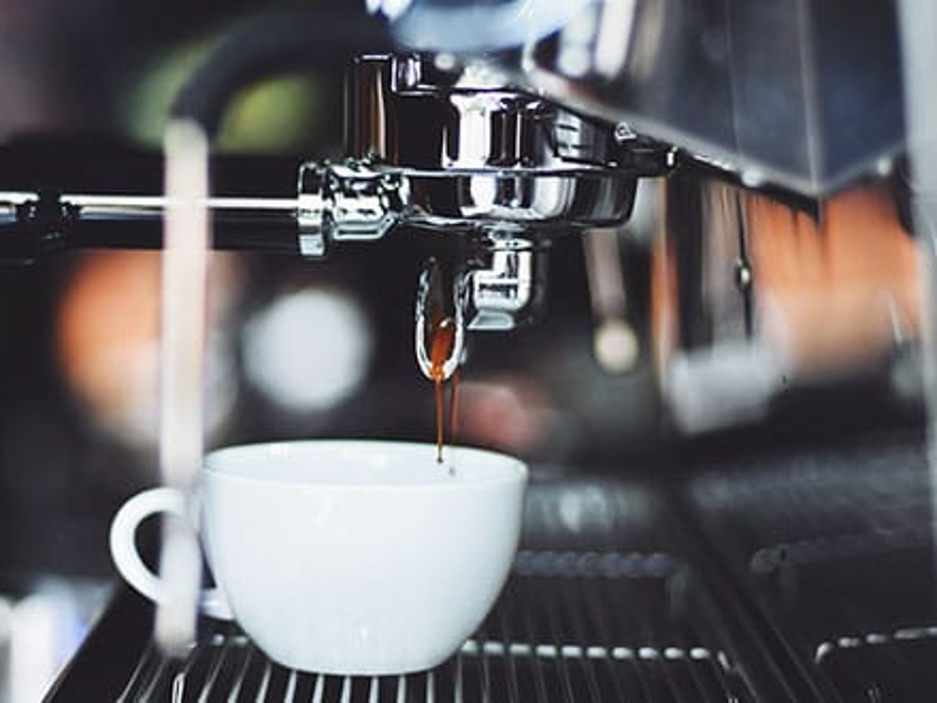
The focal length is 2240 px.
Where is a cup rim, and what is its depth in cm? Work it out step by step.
Position in the image: (397, 444)
Edges: (205, 461), (524, 469)
Apparent size = √((524 − 205)² + (469 − 461)²) = 319 px
Real size ≈ 9.0 cm
Distance from the camera = focal length × real size / apparent size = 2240 × 9.0 / 319 = 63.2 cm
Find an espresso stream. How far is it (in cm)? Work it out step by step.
Position in the image: (439, 384)
Edges: (441, 318), (444, 461)
Apparent size = √((444 − 441)² + (461 − 318)²) = 143 px
Real size ≈ 4.2 cm
Distance from the camera = focal length × real size / apparent size = 2240 × 4.2 / 143 = 65.8 cm
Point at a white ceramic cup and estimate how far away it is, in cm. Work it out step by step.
Position in the image: (346, 546)
Edges: (111, 542), (512, 550)
Apparent size = √((512 − 111)² + (550 − 542)²) = 401 px
Real size ≈ 10.7 cm
Distance from the camera = focal length × real size / apparent size = 2240 × 10.7 / 401 = 59.8 cm
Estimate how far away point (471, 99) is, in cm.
57.6
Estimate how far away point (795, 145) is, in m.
0.537
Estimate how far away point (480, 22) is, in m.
0.510
